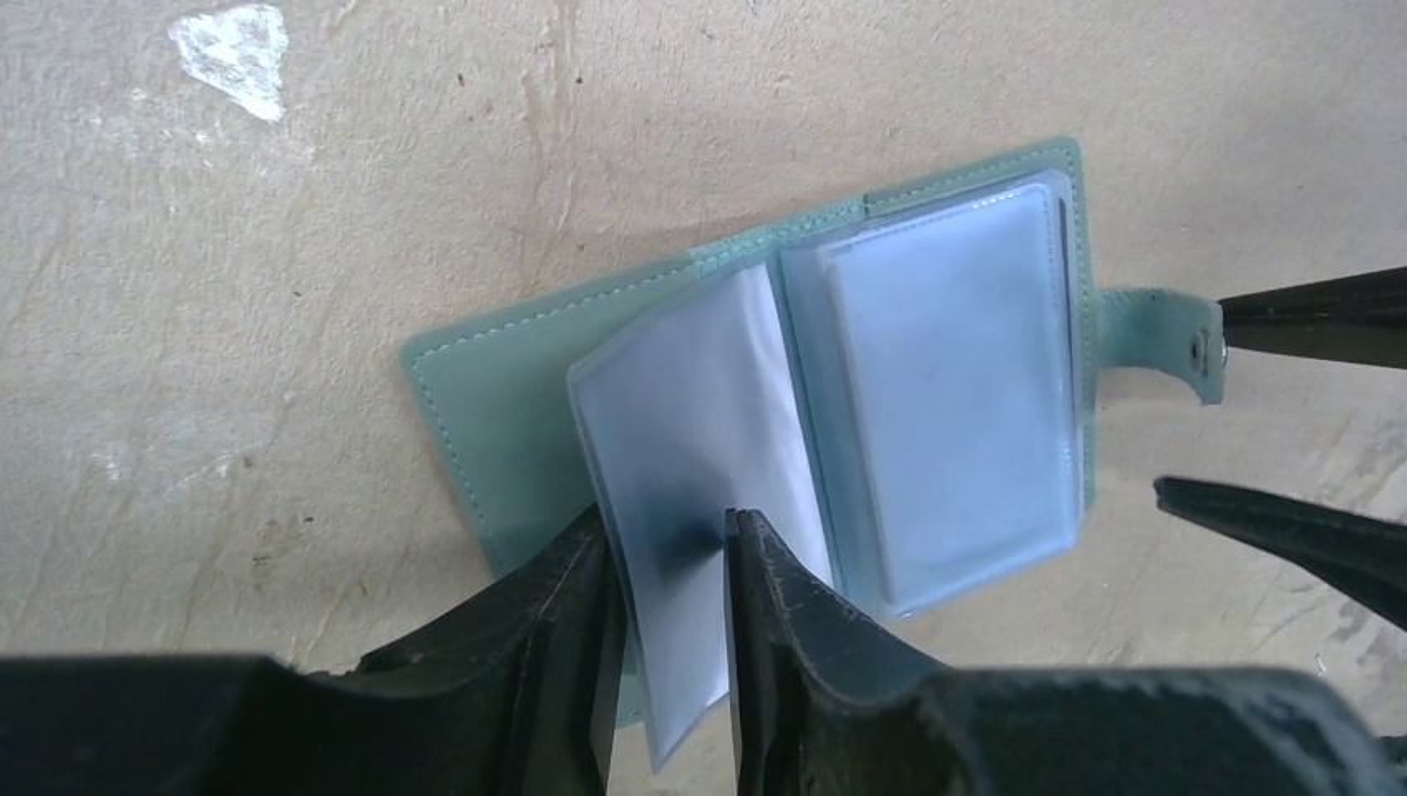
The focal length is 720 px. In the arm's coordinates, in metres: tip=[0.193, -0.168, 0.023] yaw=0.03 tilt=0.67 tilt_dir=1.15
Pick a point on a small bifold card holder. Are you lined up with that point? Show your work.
Small bifold card holder: pixel (842, 388)
Spot straight below the gripper: (677, 519)
Gap right in the image ≈ 0.038 m
Gap up in the image ≈ 0.025 m
Image right, in the arm's axes = (cos(yaw), sin(yaw)) = (cos(0.03), sin(0.03)) = (1.000, 0.030)
Image up, in the arm's axes = (-sin(yaw), cos(yaw)) = (-0.030, 1.000)
Move = gap right × image right + gap up × image up = 0.038 × (1.000, 0.030) + 0.025 × (-0.030, 1.000) = (0.037, 0.026) m
Goal = tip + move = (0.193, -0.168) + (0.037, 0.026) = (0.230, -0.142) m
Length of the move = √(0.037² + 0.026²) = 0.045 m
Lined up (within 0.02 m)? 0.045 ≥ 0.02, so no
